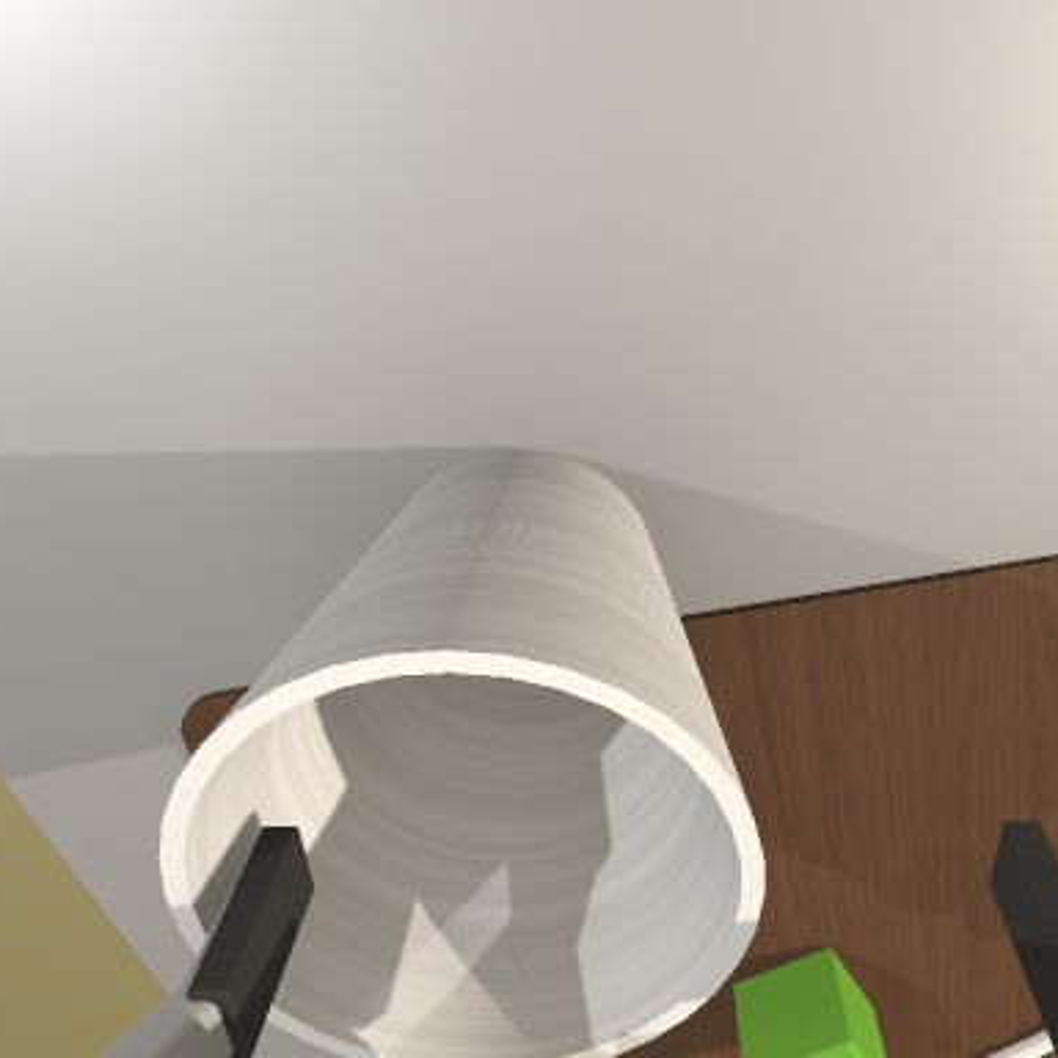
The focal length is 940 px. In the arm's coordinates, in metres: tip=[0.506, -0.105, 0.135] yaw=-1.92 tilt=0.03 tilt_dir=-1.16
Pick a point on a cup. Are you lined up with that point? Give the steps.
Cup: pixel (486, 792)
Going straight down, the gripper lands at: (641, 615)
Gap right in the picture ≈ -0.030 m
Gap up in the picture ≈ -0.022 m
Picture right, in the arm's axes = (cos(yaw), sin(yaw)) = (cos(-1.92), sin(-1.92)) = (-0.342, -0.940)
Picture up, in the arm's axes = (-sin(yaw), cos(yaw)) = (0.940, -0.342)
Move = gap right × picture right + gap up × picture up = -0.030 × (-0.342, -0.940) + (-0.022) × (0.940, -0.342) = (-0.010, 0.036) m
New position = tip + move = (0.506, -0.105) + (-0.010, 0.036) = (0.496, -0.069) m
Length of the move = √((-0.010)² + 0.036²) = 0.037 m
Lined up (within 0.02 m)? 0.037 ≥ 0.02, so no
